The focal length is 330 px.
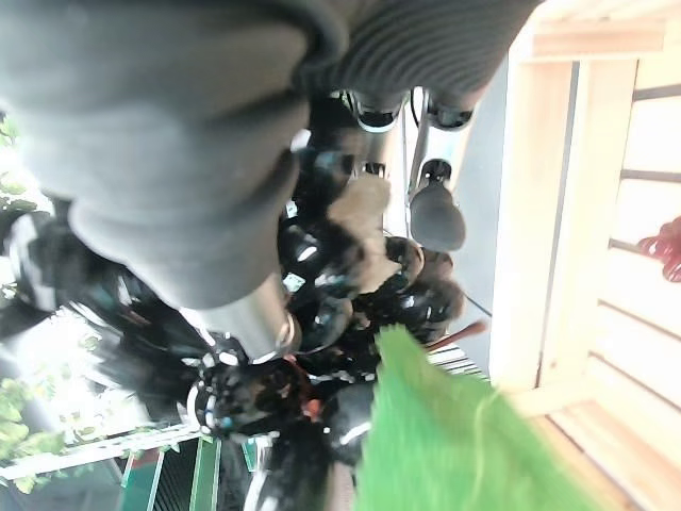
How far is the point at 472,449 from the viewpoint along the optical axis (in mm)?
107

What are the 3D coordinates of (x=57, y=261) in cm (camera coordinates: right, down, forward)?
(-9.1, -0.3, 11.5)

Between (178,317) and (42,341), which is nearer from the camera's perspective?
(178,317)

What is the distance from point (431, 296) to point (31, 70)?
133mm

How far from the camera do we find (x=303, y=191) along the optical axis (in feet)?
0.382

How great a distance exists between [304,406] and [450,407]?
2.29 inches

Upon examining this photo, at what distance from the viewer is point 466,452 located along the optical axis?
0.106 metres

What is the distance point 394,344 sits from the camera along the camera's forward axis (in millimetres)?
118

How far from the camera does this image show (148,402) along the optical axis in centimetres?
12.7

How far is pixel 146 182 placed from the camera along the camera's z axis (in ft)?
0.170

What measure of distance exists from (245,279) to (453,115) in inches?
3.52

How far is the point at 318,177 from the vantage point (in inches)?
4.58

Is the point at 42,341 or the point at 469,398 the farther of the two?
the point at 42,341

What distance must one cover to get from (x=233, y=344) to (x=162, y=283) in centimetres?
3.5

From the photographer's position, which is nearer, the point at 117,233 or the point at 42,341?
the point at 117,233

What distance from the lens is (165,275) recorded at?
0.071 metres

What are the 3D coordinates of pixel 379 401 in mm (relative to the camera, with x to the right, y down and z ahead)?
(18, 43, 111)
